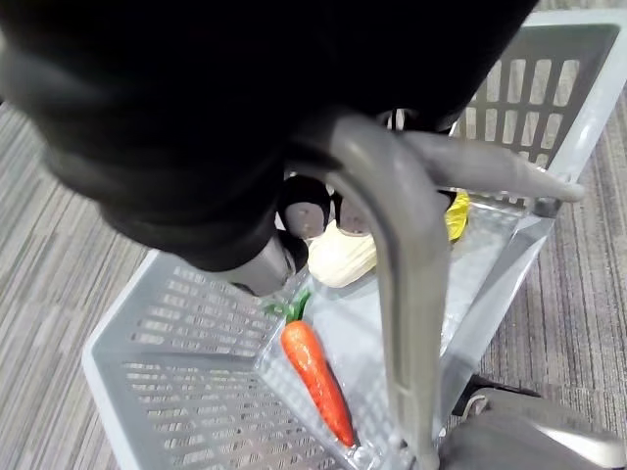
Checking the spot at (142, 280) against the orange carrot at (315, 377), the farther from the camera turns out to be the orange carrot at (315, 377).
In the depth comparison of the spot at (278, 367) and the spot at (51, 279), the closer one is the spot at (278, 367).
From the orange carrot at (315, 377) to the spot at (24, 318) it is 105 centimetres.
